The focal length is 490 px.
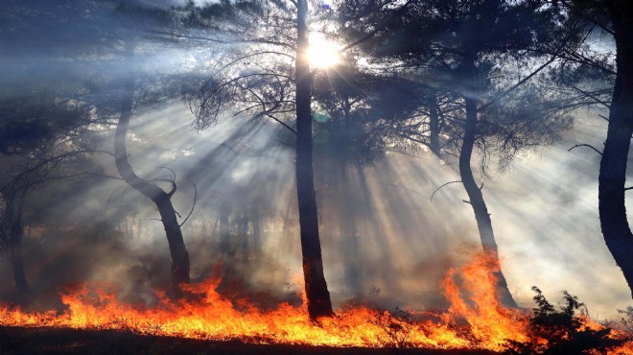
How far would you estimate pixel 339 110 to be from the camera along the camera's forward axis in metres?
16.3

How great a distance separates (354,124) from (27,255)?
79.9ft

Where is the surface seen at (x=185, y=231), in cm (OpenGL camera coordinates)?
(-1194, -494, -4500)

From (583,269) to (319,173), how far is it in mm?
13980

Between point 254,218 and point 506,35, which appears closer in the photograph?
point 506,35

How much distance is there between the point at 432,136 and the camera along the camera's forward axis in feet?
51.9

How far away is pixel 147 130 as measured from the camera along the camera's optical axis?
1992 cm

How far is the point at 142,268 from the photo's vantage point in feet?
87.9

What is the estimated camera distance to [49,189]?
24031 millimetres

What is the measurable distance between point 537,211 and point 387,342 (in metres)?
28.4

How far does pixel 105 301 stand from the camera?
1936 centimetres

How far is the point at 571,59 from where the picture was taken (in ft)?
33.3

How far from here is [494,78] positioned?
1345 centimetres

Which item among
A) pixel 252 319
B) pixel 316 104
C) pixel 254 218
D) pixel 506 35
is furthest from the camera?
pixel 254 218

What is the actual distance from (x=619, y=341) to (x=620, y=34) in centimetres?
461

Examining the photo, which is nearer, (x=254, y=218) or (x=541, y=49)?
(x=541, y=49)

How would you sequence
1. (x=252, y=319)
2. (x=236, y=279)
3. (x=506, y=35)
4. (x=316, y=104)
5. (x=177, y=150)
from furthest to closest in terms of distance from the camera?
(x=177, y=150), (x=236, y=279), (x=316, y=104), (x=506, y=35), (x=252, y=319)

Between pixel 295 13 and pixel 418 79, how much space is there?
4600 mm

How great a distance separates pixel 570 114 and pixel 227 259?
2119cm

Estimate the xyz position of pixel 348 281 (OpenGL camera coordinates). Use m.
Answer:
(1.58, -5.12, -24.25)

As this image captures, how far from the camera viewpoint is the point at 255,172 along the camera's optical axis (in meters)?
32.2

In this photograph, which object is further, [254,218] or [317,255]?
[254,218]

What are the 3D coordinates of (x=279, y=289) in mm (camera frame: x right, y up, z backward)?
(-1626, -4919, -21719)
